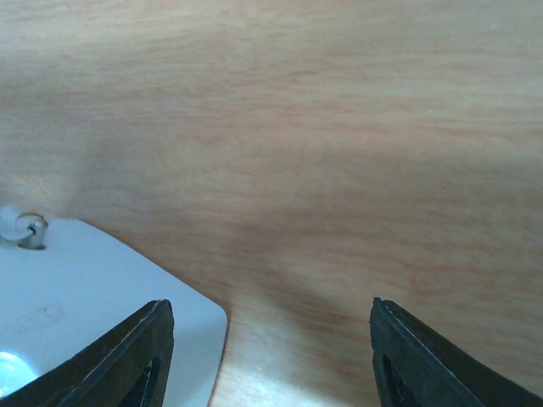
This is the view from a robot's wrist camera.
**Question:** what is the distance from camera to pixel <15, 47> minus the distance to pixel <338, 94>
**Answer:** 8 cm.

**Question:** Which sits in front relative to the camera, pixel <171, 232> or pixel <451, 245>?
**Answer:** Pixel <451, 245>.

**Question:** From this vantage point, how far off is pixel <97, 182>?
**Answer:** 16 cm.

**Question:** Which is farther away in this picture, pixel <353, 292> or pixel <179, 114>?
**Answer:** Pixel <179, 114>.

**Question:** Tell me the distance between pixel <353, 292> and pixel <15, 47>.
**Answer:** 24 cm.

